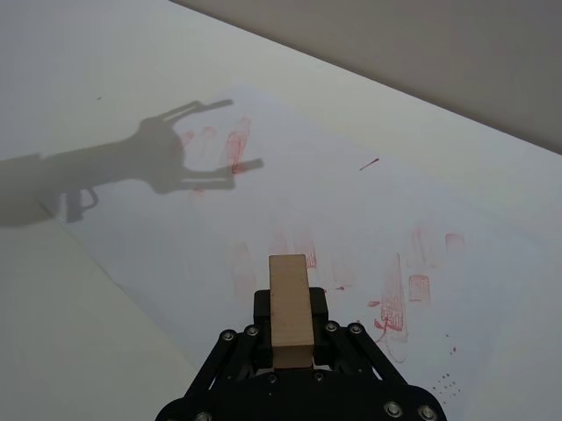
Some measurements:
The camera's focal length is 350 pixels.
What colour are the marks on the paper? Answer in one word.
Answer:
Red
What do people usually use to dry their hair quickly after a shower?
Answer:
A hair dryer
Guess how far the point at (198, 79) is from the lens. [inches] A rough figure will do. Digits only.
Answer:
14
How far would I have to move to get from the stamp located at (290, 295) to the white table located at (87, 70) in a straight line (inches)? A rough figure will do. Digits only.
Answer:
14
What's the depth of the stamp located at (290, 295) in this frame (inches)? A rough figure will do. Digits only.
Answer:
6
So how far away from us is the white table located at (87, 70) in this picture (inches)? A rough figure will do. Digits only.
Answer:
15
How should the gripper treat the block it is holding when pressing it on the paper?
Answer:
Keep a firm grip and press it straight down gently, so it doesn't slip or smear.
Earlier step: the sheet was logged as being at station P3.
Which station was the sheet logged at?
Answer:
Station P3
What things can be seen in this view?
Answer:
A gripper holding a wooden block, a marked sheet of paper on a pale surface, and the shadow of a robot arm.
